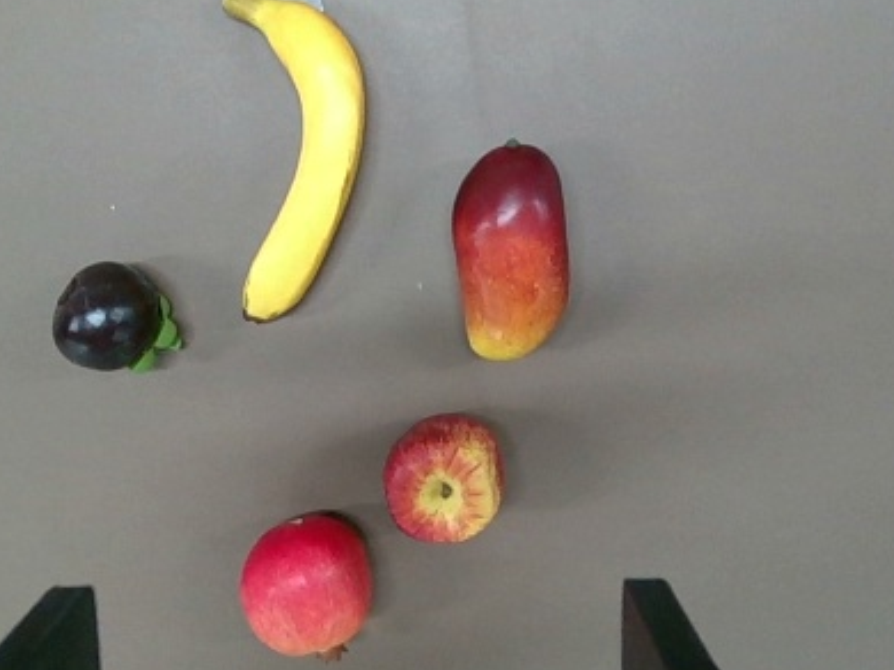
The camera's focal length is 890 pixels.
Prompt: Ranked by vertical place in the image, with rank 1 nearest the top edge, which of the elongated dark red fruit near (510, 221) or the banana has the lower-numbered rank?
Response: the banana

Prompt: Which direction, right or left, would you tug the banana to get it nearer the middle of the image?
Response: right

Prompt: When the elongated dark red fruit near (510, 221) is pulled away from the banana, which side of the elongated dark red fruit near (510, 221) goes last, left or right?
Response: left

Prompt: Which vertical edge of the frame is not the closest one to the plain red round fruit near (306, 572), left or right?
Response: right

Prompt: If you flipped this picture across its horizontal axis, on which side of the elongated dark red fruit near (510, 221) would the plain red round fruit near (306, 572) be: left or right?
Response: left

